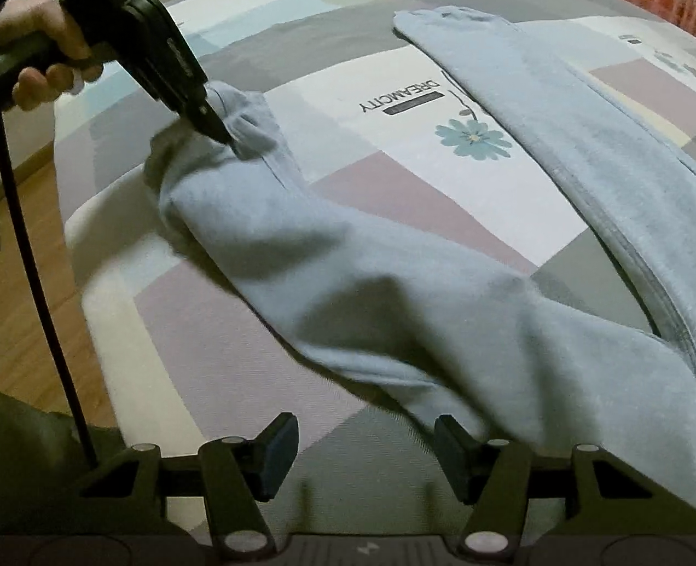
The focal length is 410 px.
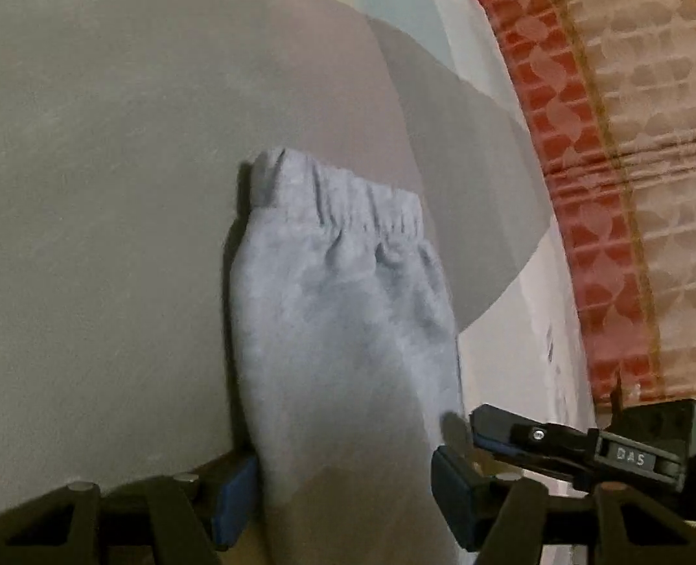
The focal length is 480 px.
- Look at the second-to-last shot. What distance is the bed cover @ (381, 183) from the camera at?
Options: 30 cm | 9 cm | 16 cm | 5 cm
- 30 cm
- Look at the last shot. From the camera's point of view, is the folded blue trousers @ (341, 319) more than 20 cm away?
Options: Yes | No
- No
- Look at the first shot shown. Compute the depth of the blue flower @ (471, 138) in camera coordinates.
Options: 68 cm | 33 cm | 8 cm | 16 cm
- 33 cm
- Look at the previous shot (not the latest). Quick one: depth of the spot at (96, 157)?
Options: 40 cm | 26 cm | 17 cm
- 40 cm
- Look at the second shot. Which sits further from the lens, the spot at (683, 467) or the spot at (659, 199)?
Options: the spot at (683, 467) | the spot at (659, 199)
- the spot at (659, 199)
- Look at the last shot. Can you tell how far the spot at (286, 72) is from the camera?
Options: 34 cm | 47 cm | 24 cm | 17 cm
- 17 cm
